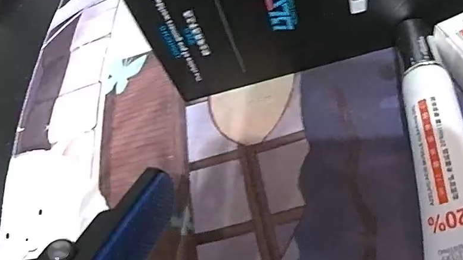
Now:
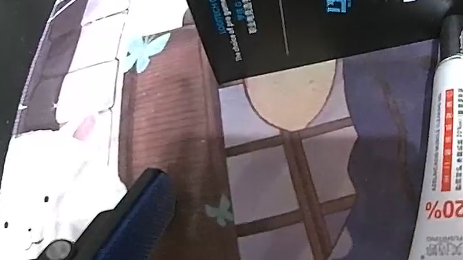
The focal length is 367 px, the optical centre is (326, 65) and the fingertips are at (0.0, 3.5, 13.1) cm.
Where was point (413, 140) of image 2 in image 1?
[366, 151]
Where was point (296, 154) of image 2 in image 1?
[251, 168]
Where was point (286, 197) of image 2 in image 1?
[241, 208]
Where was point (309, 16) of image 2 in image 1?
[259, 35]
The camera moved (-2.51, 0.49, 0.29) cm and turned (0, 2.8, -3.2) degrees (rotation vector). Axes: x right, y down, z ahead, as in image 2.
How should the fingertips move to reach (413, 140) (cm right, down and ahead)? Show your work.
Match in image 1: (366, 151)
Lens distortion: small
Corrected for the turn = (366, 151) rotated by (0, -2.8, 3.2) degrees = (343, 152)
Disparity in x = 343 - 413 = -70 px
Pixels from centre = 343 - 326 = 17 px
Depth = (focal length * move right - pixels from centre * move ahead) / disparity = (367 * (-2.51) - 17 * 0.29) / (-70) = (-921.17 - 4.93) / (-70) = -926.1 / (-70) = 13.2 cm
Right of the camera = (x - centre x) * depth / focal length = (413 - 326) * 13.2 / 367 = 3.1 cm
Down from the camera = (y - centre y) * depth / focal length = (140 - 65) * 13.2 / 367 = 2.7 cm
From the fingertips = (right, down, depth) - fingertips = (3.1, 2.7, 13.2) - (0.0, 3.5, 13.1) = (3.1, -0.8, 0.1) cm
Is that point where the fingertips would close? maybe
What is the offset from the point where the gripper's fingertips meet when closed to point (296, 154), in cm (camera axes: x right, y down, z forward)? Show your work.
Match in image 1: (251, 168)
Lens distortion: small
Corrected for the turn = (251, 168) rotated by (0, -2.8, 3.2) degrees = (226, 164)
Disparity in x = 226 - 296 = -70 px
Pixels from centre = 226 - 326 = -100 px
Depth = (focal length * move right - pixels from centre * move ahead) / disparity = (367 * (-2.51) - (-100) * 0.29) / (-70) = (-921.17 - (-29)) / (-70) = -892.17 / (-70) = 12.7 cm
Right of the camera = (x - centre x) * depth / focal length = (296 - 326) * 12.7 / 367 = -1.0 cm
Down from the camera = (y - centre y) * depth / focal length = (154 - 65) * 12.7 / 367 = 3.1 cm
From the fingertips = (right, down, depth) - fingertips = (-1.0, 3.1, 12.7) - (0.0, 3.5, 13.1) = (-1.0, -0.4, -0.4) cm
Is that point where the fingertips would close? yes
